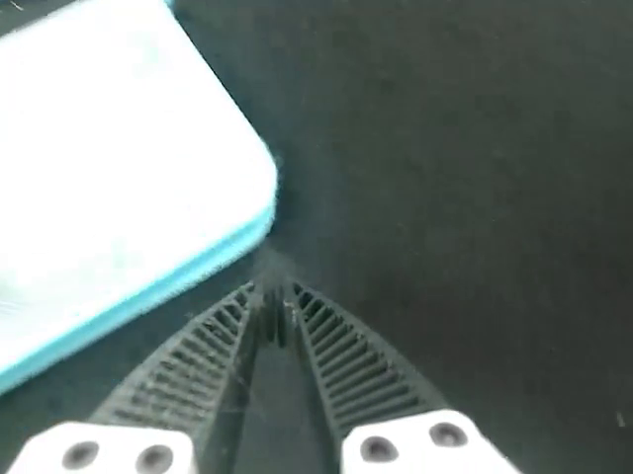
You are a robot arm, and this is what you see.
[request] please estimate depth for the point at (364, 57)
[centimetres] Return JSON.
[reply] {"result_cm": 20.8}
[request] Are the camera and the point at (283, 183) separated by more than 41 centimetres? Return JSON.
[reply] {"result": false}
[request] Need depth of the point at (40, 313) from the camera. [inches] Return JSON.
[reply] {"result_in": 6.6}
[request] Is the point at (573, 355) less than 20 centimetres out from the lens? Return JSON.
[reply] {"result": true}
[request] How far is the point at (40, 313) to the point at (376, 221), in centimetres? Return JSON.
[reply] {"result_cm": 13.4}
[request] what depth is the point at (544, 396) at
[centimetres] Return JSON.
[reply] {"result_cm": 16.0}
